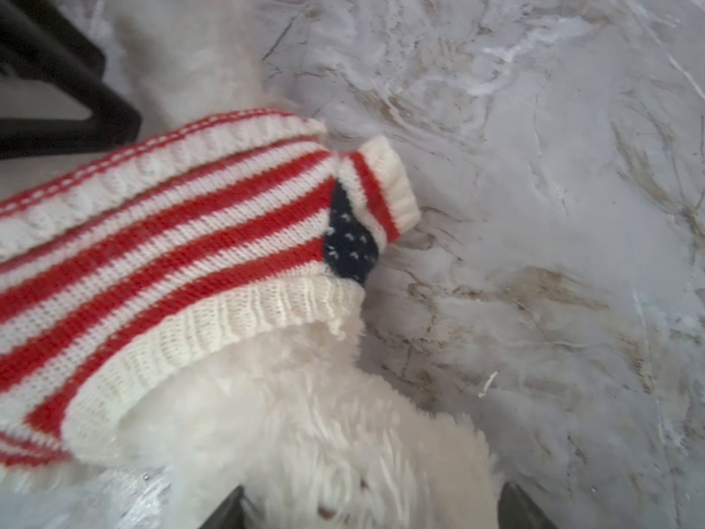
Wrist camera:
Input: Check whether the red-and-white striped sweater at column 216, row 236 sits less than 4 centimetres away from the jaw tips. True or false?
Output: false
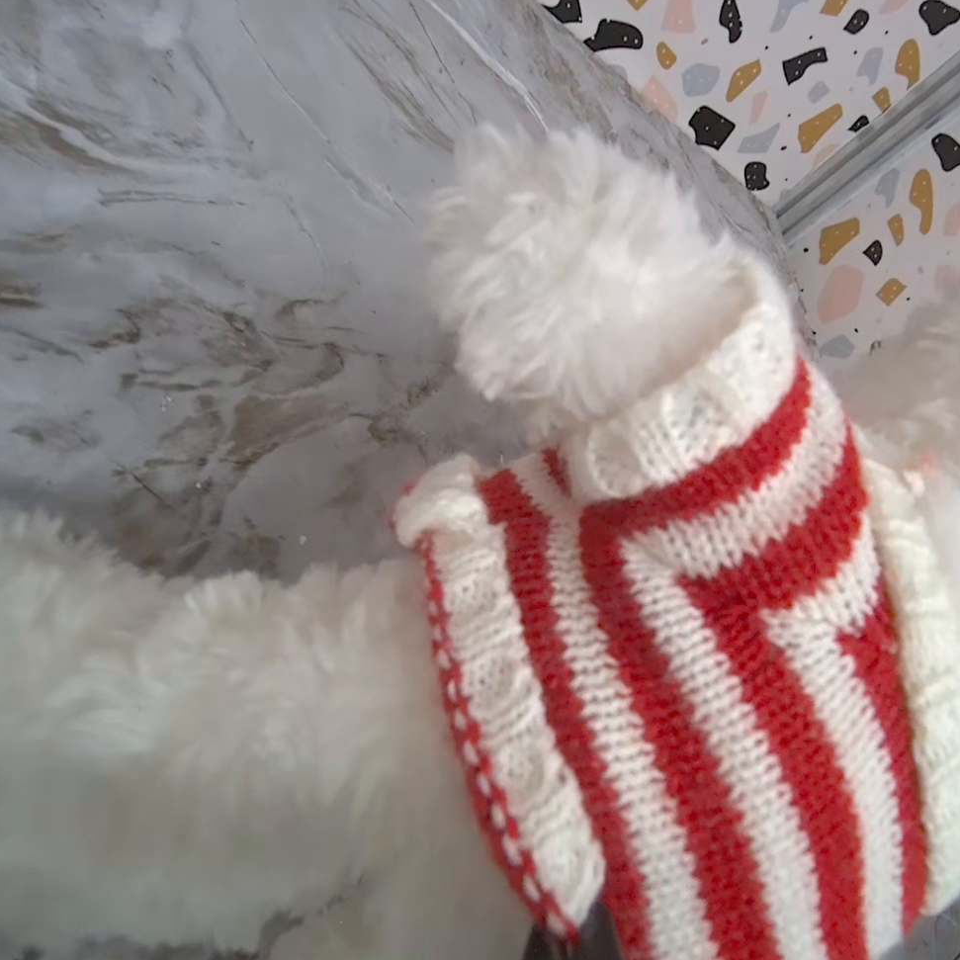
Input: Check whether the teddy bear at column 730, row 654 sits less than 6 centimetres away from the jaw tips. True or false?
Output: true
